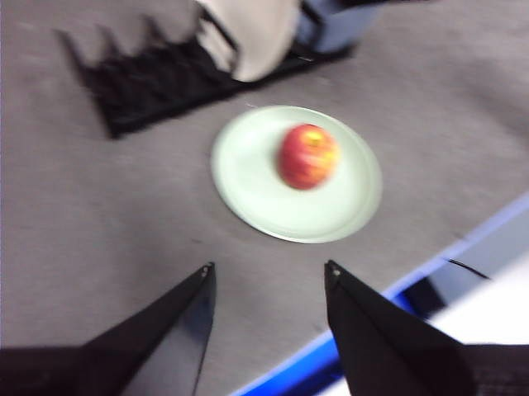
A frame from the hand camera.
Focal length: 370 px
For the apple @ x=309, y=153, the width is 7 cm.
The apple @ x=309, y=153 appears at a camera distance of 43 cm.
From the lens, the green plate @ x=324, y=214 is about 46 cm away.
